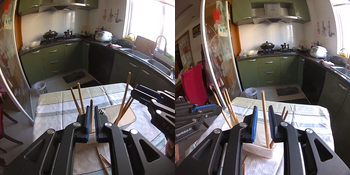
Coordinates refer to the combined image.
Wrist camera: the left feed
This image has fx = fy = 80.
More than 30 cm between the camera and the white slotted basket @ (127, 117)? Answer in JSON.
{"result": false}

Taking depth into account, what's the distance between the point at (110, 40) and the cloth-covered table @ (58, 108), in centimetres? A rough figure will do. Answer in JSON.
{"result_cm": 152}

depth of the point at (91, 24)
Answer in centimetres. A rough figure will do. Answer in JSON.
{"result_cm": 169}

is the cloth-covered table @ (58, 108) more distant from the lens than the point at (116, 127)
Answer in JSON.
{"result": true}

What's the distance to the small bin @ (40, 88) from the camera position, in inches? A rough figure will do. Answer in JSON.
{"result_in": 49}

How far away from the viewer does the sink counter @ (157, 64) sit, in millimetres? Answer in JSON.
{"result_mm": 822}

